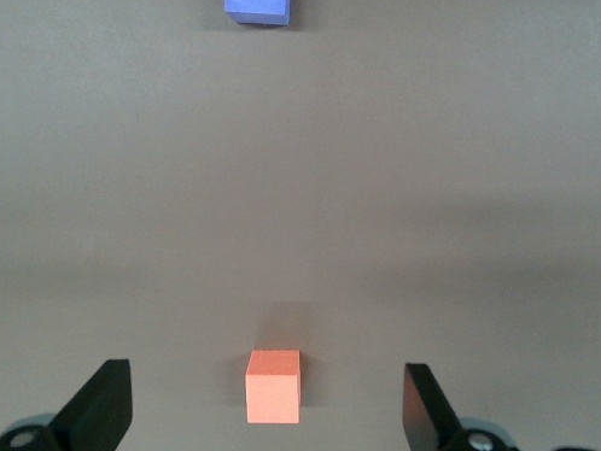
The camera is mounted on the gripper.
[INFO] farther from viewpoint the surface at (171, 334) vs the surface at (559, 70): the surface at (171, 334)
[INFO] depth to the surface at (377, 188): 54.2 cm
[INFO] the surface at (254, 176) ↔ the surface at (420, 293) distance: 24.7 cm
[INFO] the surface at (115, 179) depth estimate: 54.6 cm
[INFO] measured depth of the surface at (254, 176): 54.2 cm
[INFO] line length the surface at (559, 70) to the surface at (377, 188): 23.8 cm
[INFO] estimated depth of the surface at (268, 164): 53.8 cm
[INFO] the surface at (420, 293) distance from lens: 57.5 cm
